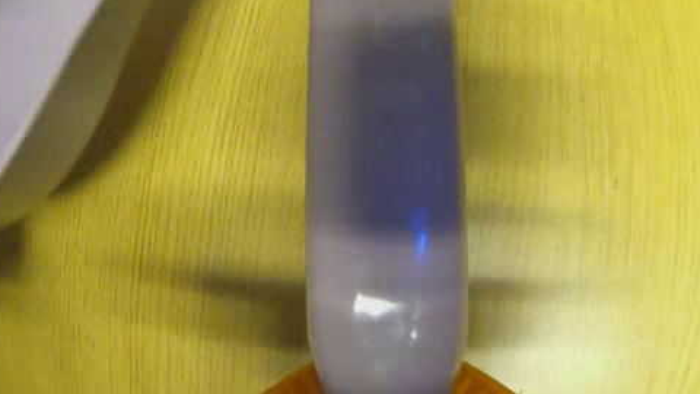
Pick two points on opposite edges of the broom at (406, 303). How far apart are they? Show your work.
Actual size ≈ 3.4 cm
Edge pixels: (308, 303), (465, 303)
Size in the image = 465 − 308 = 157 px
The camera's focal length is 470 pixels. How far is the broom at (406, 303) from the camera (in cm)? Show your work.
Distance from the camera = focal length × actual size / size in the image = 470 × 3.4 / 157 = 10.2 cm
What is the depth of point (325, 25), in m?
0.10
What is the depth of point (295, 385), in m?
0.11
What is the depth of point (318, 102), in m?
0.10
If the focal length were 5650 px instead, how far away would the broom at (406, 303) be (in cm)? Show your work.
Distance from the camera = focal length × actual size / size in the image = 5650 × 3.4 / 157 = 122.4 cm
